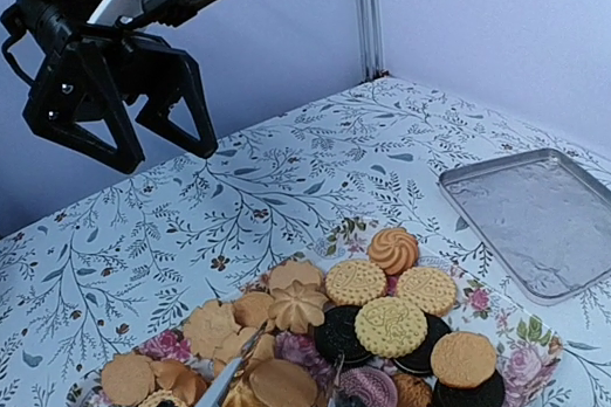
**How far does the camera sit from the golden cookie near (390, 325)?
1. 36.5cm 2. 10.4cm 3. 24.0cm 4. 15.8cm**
3

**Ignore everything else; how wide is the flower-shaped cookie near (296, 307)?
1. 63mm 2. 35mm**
2

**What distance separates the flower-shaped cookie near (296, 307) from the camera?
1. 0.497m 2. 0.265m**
2

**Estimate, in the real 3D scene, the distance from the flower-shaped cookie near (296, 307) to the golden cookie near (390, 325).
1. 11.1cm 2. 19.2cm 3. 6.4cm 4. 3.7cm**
3

